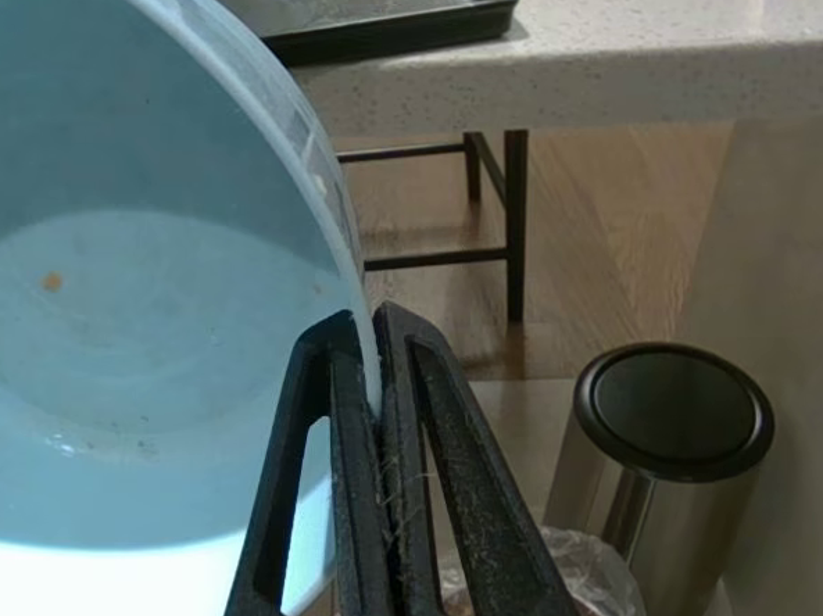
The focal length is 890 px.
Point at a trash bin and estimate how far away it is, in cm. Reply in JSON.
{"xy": [672, 416], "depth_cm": 95.1}
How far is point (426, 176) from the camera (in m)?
1.90
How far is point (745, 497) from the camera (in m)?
0.94
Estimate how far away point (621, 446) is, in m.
0.93
